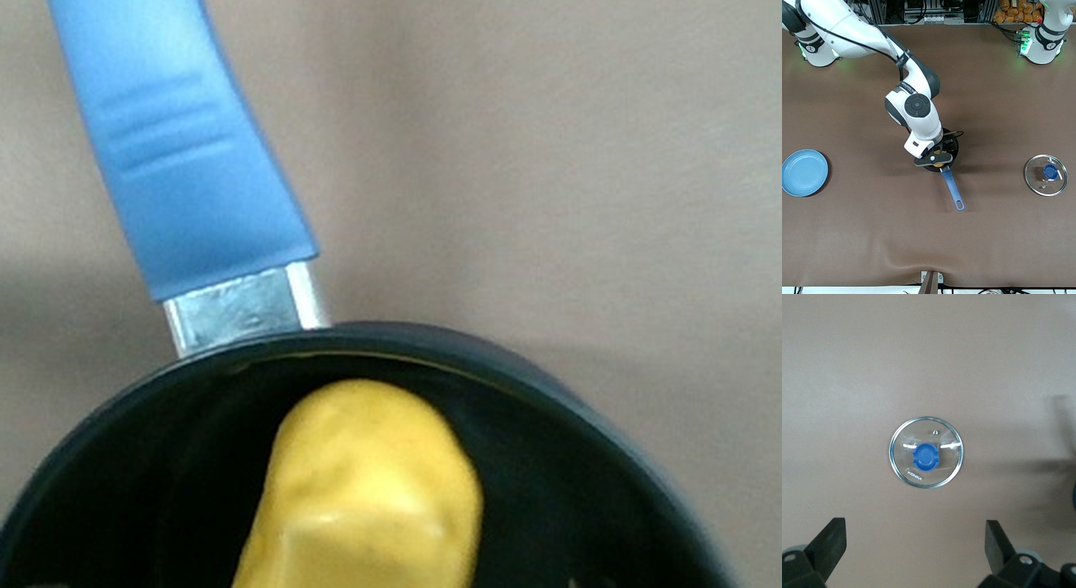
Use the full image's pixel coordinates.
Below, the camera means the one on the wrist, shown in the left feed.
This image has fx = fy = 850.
The yellow potato located at (358, 551) and the surface at (27, 428) are 141 millimetres apart.
Depth-wise, the surface at (410, 307) exceeds the surface at (40, 547) by 63 millimetres.
The image puts the yellow potato located at (358, 551) at a depth of 181 millimetres.
The range from the camera to the surface at (27, 428) is 268 millimetres.
Between the surface at (225, 543) and the surface at (410, 307), the distance is 88 millimetres.
The extra depth of the surface at (175, 436) over the surface at (249, 160) is 66 millimetres.
As far as I can tell, the surface at (225, 543) is 247 millimetres from the camera.
The real-world distance between the surface at (373, 9) and the surface at (175, 436) is approximately 135 millimetres.
